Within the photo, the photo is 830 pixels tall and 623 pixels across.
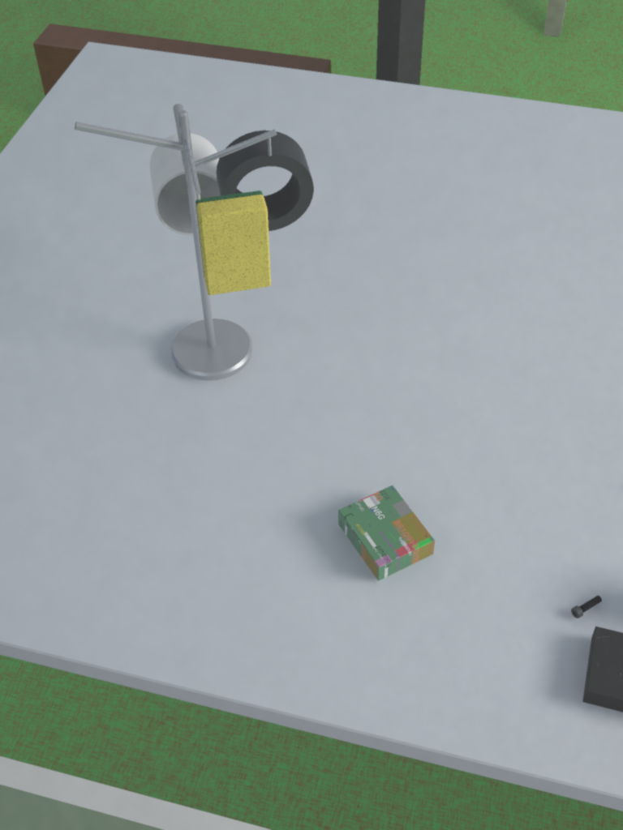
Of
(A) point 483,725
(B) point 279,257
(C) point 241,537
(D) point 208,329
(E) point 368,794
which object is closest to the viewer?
(A) point 483,725

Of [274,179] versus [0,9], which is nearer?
[274,179]

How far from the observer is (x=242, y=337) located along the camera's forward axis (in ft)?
4.57

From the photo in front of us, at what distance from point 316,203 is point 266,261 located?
519 mm

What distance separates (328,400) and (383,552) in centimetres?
25.5

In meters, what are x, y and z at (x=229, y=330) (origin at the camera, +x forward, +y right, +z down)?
(1.402, -0.108, -0.112)

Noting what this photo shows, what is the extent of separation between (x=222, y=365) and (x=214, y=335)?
0.06 m

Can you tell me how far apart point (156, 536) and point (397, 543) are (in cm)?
27.1

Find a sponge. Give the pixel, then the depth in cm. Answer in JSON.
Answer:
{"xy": [234, 241], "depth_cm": 108.2}

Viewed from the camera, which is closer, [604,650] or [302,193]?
[604,650]

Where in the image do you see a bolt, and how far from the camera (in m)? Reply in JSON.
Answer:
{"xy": [585, 607], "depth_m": 1.122}

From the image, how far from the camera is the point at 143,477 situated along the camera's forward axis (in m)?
1.26

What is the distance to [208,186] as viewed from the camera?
136.6cm

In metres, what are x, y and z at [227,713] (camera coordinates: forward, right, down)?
(2.070, -0.163, 0.582)

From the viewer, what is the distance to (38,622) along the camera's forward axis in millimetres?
1131

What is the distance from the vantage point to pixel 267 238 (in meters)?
1.09

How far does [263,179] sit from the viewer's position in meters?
1.64

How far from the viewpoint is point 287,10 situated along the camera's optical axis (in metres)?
3.89

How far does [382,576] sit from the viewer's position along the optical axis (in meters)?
1.16
